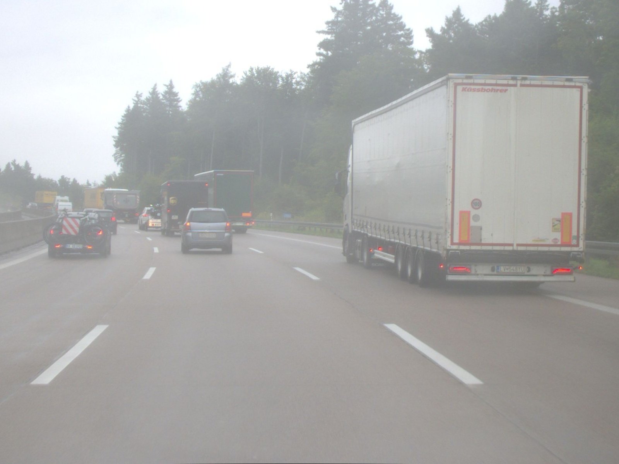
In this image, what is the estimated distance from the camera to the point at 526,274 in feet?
76.4

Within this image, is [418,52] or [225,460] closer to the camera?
[225,460]

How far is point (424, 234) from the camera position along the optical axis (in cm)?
2721

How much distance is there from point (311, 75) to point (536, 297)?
5459 millimetres

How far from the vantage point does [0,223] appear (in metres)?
38.2

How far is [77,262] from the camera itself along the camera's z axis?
127 ft

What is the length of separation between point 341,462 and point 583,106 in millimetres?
15887

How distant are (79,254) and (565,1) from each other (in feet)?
65.5

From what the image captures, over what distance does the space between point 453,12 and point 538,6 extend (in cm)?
146

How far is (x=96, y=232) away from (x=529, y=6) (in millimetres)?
19181

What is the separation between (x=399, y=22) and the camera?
22777mm

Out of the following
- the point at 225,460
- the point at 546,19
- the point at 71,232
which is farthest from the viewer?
the point at 71,232

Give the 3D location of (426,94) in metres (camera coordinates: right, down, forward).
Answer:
(2.03, -2.36, 22.97)

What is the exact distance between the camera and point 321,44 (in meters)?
23.0

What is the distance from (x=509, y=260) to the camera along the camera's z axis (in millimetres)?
23021

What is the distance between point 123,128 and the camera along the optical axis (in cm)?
3870

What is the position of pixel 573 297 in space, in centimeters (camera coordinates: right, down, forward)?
(457, 113, 2307)

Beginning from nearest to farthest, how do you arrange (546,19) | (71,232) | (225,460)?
(225,460) < (546,19) < (71,232)

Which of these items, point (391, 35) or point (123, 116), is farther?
point (123, 116)

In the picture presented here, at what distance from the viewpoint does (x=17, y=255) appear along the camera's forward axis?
38.3m

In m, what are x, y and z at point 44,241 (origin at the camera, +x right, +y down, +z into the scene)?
(-7.72, 0.26, 38.51)

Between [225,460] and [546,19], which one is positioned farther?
[546,19]

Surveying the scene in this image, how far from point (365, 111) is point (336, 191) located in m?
1.47
